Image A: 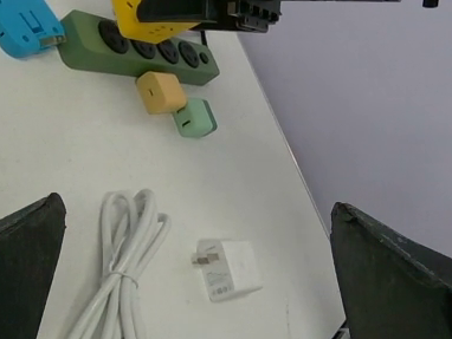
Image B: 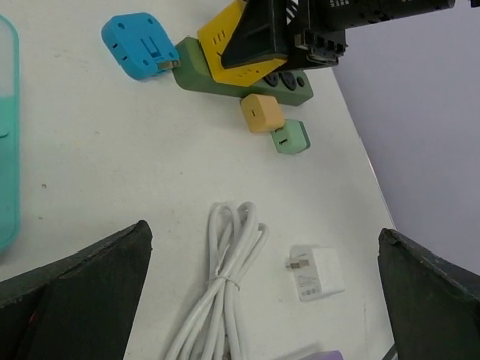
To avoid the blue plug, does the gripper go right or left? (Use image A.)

right

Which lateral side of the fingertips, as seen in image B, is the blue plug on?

left

